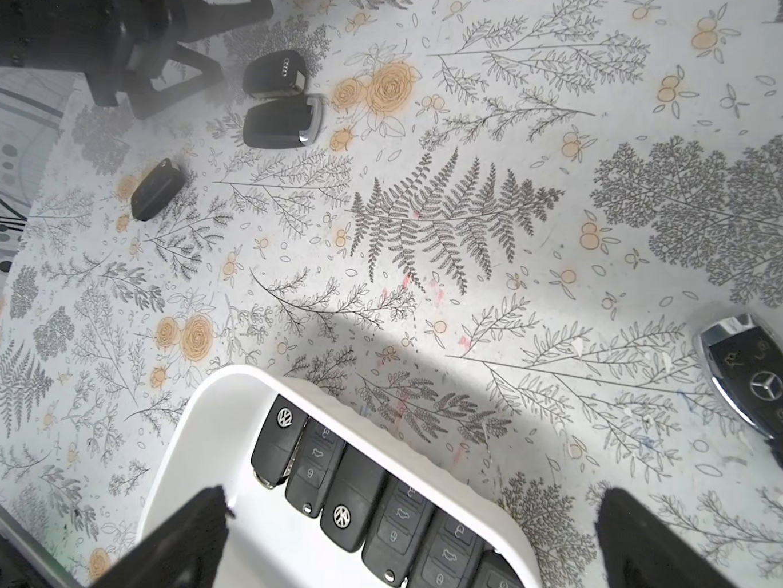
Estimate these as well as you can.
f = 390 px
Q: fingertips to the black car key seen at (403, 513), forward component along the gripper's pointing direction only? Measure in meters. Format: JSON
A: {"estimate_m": 0.092}
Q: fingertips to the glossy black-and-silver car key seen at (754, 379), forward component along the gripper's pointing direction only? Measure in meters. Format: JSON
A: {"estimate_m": 0.089}
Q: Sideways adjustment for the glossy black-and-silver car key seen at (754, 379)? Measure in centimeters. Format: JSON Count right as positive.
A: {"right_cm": 16.7}
